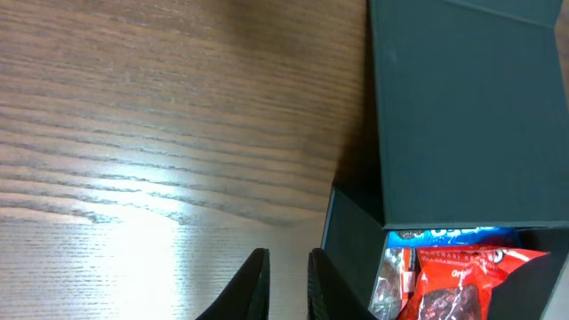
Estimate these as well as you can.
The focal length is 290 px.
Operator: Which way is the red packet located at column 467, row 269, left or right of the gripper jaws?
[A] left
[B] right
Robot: B
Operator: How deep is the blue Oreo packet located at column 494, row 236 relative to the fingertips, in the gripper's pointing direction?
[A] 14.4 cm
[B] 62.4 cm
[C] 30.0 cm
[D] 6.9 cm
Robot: A
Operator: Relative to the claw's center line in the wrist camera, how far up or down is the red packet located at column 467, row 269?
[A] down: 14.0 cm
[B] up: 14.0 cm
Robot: A
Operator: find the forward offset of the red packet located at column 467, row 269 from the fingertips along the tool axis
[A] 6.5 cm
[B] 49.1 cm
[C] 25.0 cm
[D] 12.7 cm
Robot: D
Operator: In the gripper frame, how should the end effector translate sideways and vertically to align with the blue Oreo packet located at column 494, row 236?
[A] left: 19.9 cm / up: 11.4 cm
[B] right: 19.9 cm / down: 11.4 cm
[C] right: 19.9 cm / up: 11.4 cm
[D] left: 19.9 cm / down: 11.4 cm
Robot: B
